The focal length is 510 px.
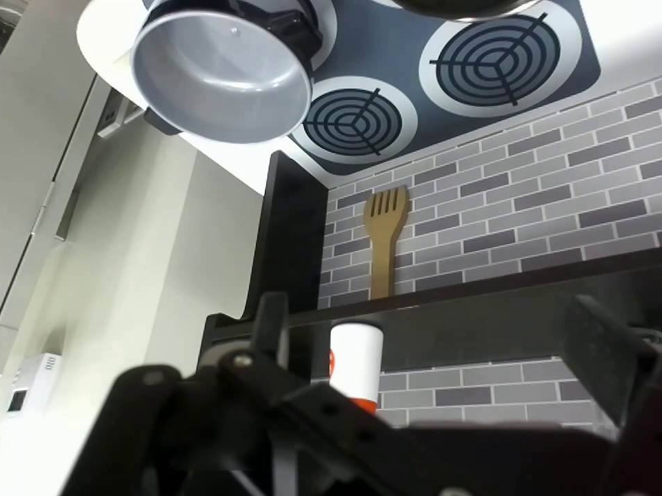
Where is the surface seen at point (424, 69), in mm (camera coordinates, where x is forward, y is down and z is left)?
(404, -142, -74)

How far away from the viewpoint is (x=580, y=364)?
0.148m

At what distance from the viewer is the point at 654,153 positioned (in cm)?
35.6

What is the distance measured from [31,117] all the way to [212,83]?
0.397 m

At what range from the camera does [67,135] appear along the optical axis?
0.712 m

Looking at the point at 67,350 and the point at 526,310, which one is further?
the point at 67,350

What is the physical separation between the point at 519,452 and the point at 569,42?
14.32 inches

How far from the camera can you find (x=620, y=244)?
347 mm

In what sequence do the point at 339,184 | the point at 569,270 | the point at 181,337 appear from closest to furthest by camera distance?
the point at 569,270, the point at 339,184, the point at 181,337

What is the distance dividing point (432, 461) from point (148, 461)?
47mm

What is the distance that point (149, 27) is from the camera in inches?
12.70

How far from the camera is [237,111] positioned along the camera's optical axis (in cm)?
42.5

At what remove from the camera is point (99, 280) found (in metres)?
0.796

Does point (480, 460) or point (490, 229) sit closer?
point (480, 460)

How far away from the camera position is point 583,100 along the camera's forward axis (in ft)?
1.346

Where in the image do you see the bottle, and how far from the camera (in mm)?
[357,359], 312 mm

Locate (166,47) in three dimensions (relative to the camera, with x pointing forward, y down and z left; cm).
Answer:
(39.0, -15.4, 12.6)

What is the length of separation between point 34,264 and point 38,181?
111 millimetres
